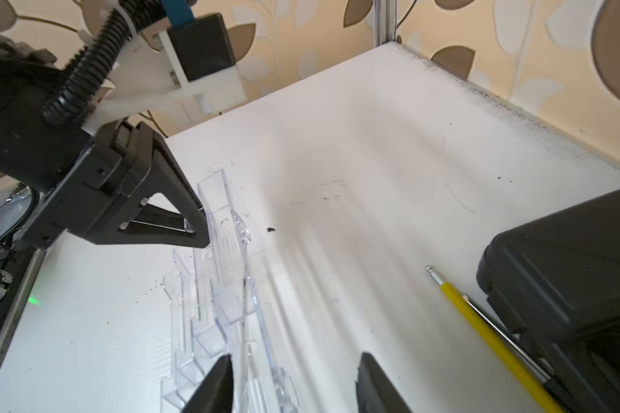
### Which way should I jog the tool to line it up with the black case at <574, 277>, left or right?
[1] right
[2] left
[1] right

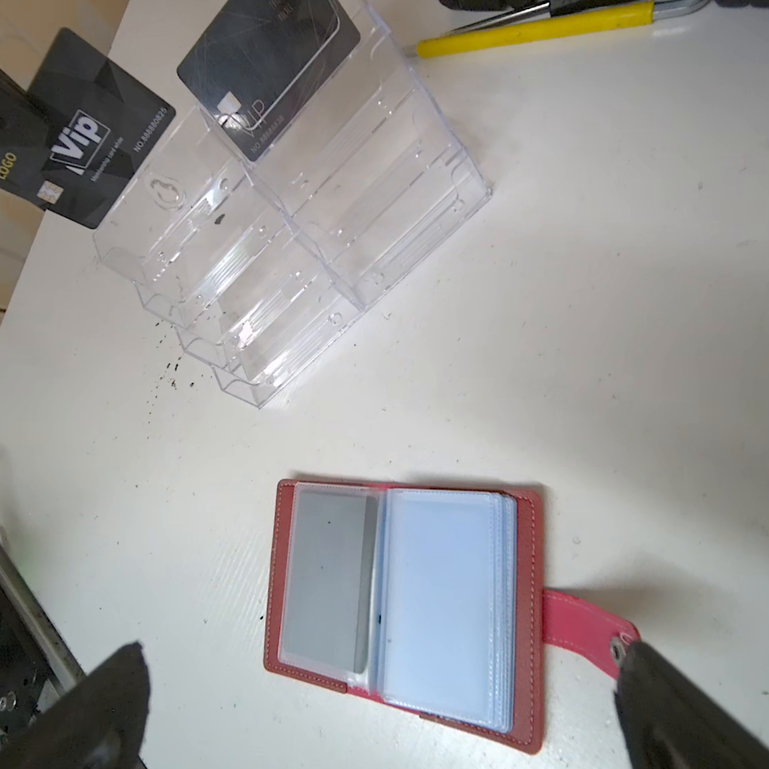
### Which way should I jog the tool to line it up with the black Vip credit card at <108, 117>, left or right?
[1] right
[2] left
[2] left

